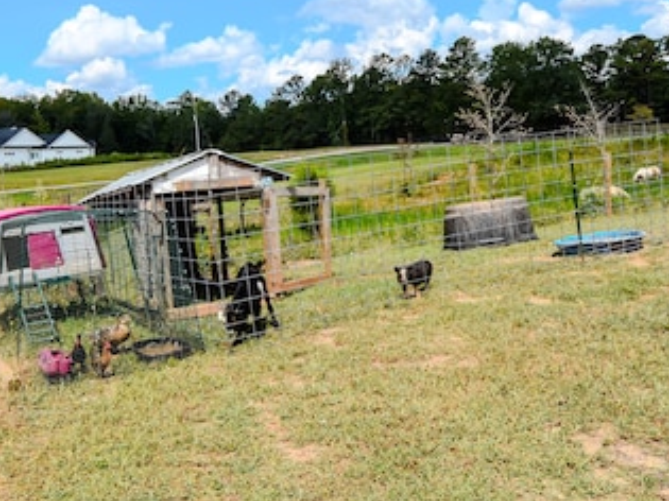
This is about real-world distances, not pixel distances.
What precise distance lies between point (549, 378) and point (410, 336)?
168 centimetres

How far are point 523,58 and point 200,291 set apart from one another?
61.1m

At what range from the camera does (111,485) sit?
4.12 m

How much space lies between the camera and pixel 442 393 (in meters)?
5.25

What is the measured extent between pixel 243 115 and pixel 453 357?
70.8 meters

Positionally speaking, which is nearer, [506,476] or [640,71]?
[506,476]

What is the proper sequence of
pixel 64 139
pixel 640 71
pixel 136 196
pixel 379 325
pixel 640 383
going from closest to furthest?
pixel 640 383
pixel 379 325
pixel 136 196
pixel 640 71
pixel 64 139

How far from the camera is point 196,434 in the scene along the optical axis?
4814 mm

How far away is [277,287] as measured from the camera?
8127 millimetres

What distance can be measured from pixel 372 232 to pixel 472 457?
384 inches

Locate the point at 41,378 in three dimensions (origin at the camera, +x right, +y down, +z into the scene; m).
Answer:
(-2.68, 1.17, 6.16)

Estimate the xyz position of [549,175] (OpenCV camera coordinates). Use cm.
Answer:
(724, -259, 2381)

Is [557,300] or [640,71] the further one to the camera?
[640,71]

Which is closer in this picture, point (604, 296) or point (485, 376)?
point (485, 376)

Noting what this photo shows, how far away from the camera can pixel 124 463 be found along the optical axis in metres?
4.38

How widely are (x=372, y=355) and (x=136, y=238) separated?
3.72 metres

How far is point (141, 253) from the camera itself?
7.84m

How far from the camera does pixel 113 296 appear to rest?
9.08m

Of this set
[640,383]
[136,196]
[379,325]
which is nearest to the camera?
[640,383]

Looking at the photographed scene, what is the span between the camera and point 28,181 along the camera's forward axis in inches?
1692

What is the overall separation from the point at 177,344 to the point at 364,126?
207 feet

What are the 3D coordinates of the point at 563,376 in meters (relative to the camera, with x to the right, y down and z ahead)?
(1.73, 0.95, 5.41)

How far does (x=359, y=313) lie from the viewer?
7980 millimetres
